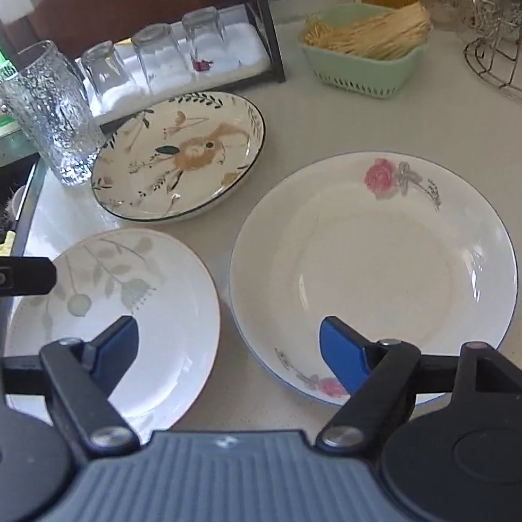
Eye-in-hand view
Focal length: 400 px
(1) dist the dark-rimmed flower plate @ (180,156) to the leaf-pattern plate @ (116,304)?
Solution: 169 mm
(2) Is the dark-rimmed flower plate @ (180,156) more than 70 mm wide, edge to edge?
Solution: yes
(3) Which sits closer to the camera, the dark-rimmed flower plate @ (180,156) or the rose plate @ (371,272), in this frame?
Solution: the rose plate
